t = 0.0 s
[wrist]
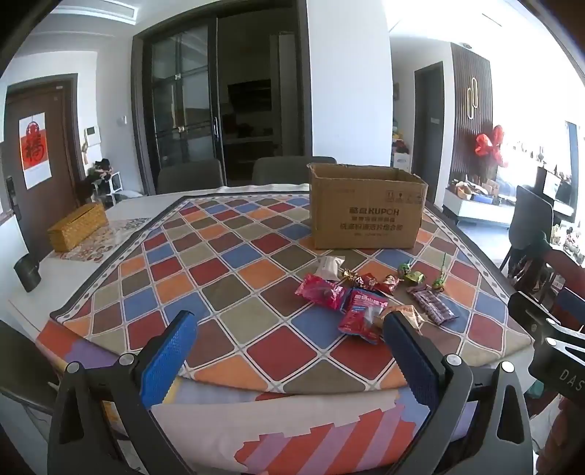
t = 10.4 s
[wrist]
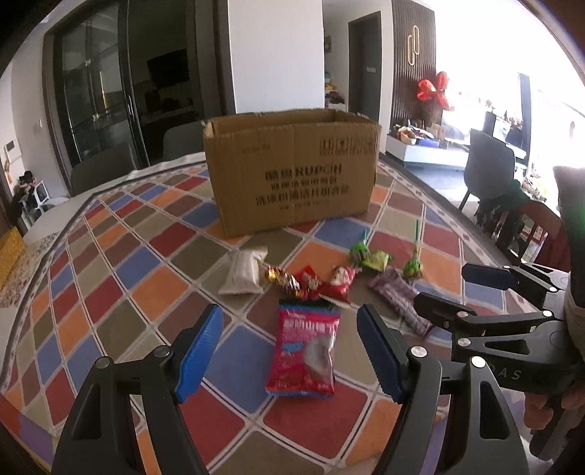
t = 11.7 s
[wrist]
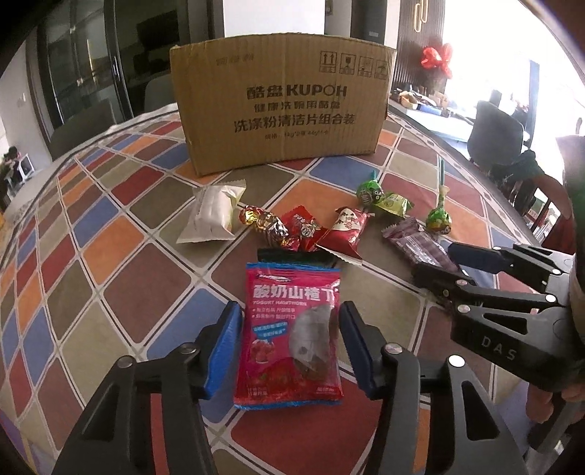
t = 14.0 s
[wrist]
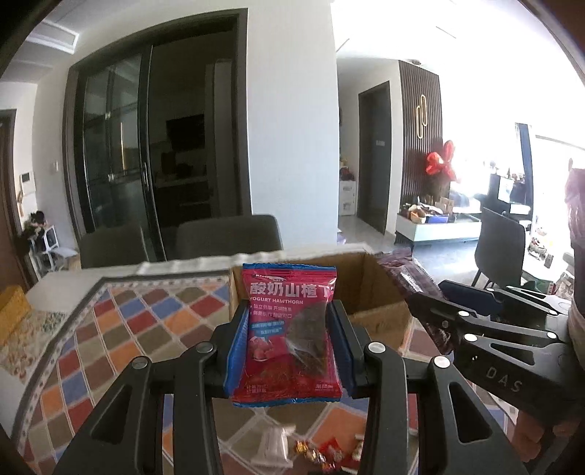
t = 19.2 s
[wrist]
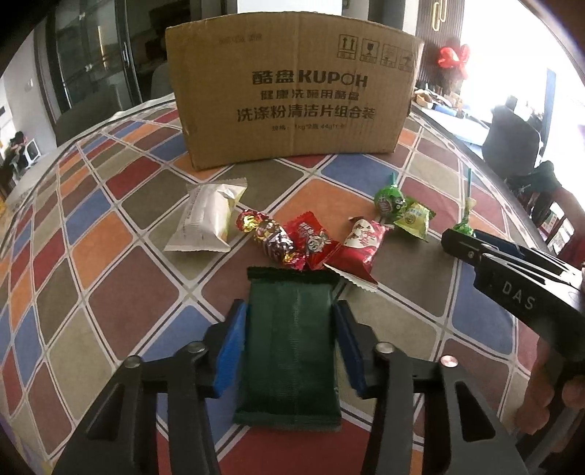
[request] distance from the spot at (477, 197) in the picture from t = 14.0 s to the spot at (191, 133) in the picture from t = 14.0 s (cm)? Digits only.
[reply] 385.0
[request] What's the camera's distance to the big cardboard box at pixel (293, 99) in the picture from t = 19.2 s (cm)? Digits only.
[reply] 16.4
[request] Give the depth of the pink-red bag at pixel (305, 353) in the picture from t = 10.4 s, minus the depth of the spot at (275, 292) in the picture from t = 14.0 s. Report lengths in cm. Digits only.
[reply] 4.9
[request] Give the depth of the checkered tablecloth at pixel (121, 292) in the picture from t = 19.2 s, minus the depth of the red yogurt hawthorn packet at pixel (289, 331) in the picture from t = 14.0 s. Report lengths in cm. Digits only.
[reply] 2.3
